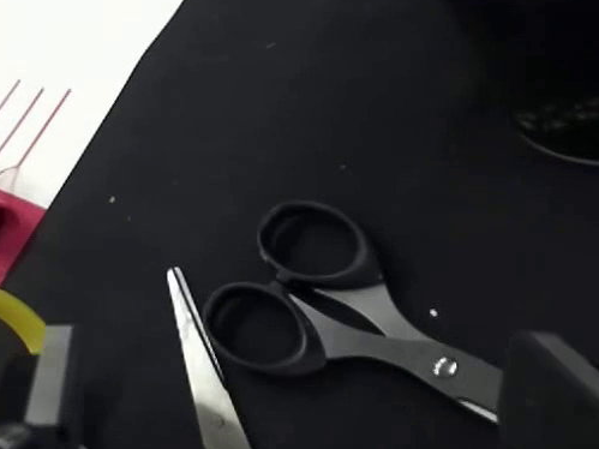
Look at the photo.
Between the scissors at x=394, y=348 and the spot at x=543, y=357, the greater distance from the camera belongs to the scissors at x=394, y=348.
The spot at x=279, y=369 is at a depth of 28 centimeters.
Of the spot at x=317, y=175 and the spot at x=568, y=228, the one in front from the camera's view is the spot at x=568, y=228.
